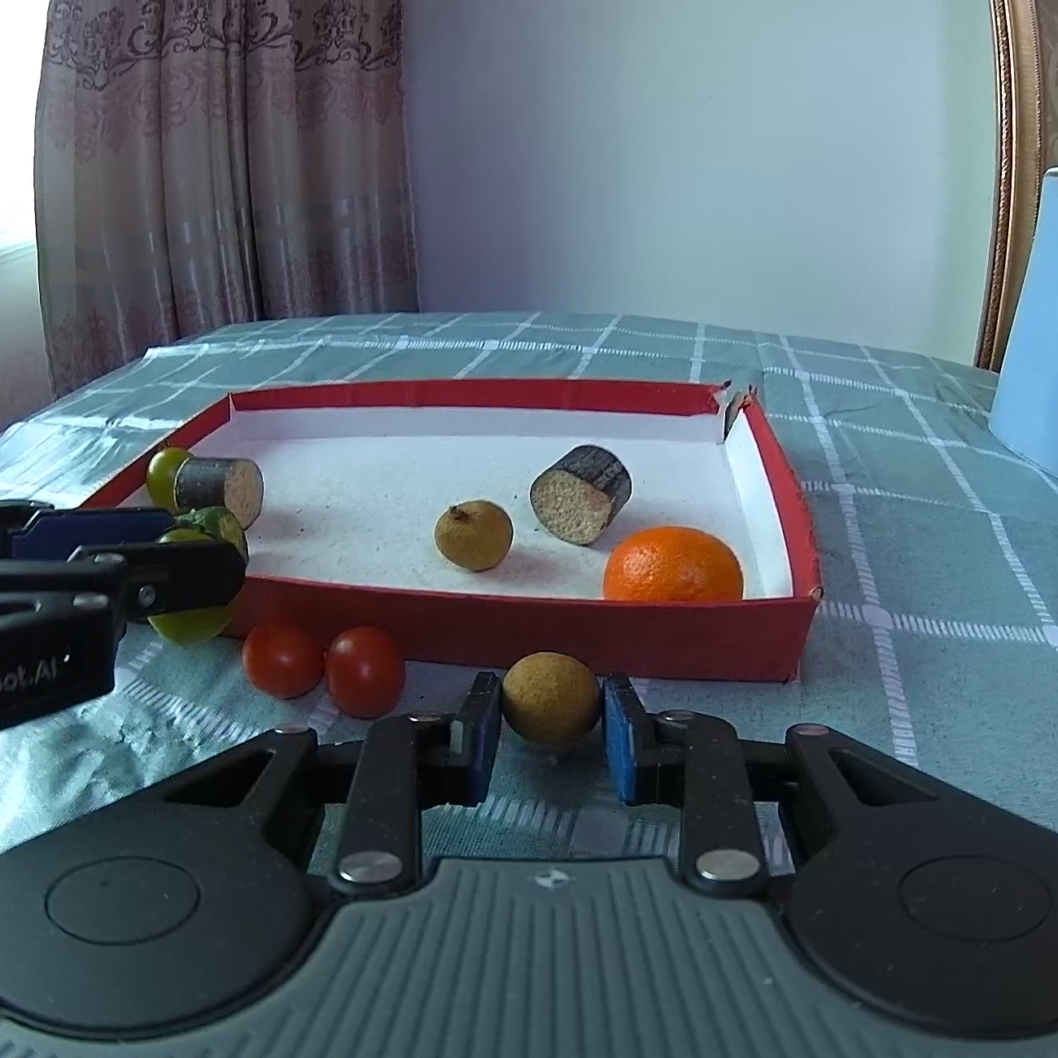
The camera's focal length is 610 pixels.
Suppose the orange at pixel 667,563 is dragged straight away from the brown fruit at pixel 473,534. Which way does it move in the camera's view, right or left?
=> right
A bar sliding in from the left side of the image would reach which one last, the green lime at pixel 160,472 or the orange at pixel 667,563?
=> the orange
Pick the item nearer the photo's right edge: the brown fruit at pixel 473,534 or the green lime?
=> the brown fruit
